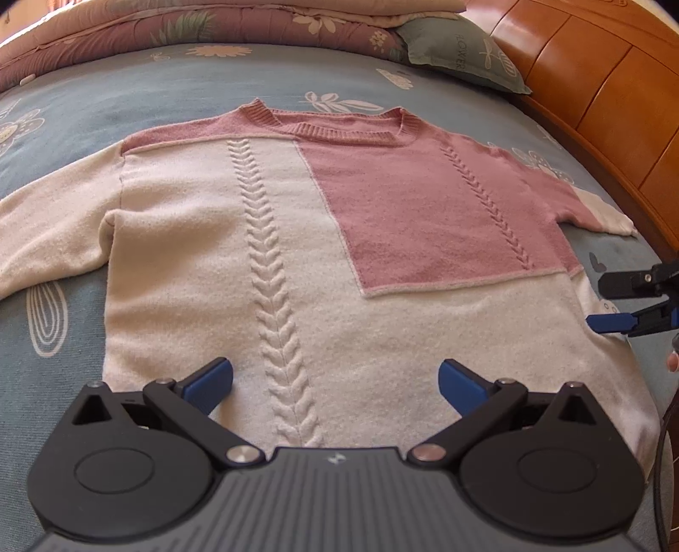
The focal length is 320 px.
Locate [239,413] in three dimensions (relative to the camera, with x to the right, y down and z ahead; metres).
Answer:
(-0.046, 0.061, 0.138)

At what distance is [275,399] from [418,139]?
35.3 centimetres

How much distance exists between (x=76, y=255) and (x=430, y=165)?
34.6cm

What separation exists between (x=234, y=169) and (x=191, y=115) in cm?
14.6

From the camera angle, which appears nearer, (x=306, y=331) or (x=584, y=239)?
(x=306, y=331)

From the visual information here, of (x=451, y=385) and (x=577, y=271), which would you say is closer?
(x=451, y=385)

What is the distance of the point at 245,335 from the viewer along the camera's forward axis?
0.538 feet

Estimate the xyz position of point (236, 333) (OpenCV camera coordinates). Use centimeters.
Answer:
(-5.4, 2.5, 16.3)

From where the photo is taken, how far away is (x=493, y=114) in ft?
2.030

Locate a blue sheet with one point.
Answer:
(85, 98)

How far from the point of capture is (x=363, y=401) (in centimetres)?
15.3

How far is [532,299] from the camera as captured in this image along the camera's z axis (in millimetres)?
231

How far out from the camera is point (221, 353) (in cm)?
15.4

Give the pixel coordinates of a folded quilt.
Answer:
(211,21)

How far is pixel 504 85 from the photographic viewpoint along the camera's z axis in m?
0.730

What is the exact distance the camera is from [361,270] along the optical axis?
20.5cm

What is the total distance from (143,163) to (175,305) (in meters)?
0.164

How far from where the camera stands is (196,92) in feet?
1.183

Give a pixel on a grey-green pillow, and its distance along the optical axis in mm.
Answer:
(458,55), 654 mm

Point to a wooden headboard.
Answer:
(602,85)

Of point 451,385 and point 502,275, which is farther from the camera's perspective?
point 502,275
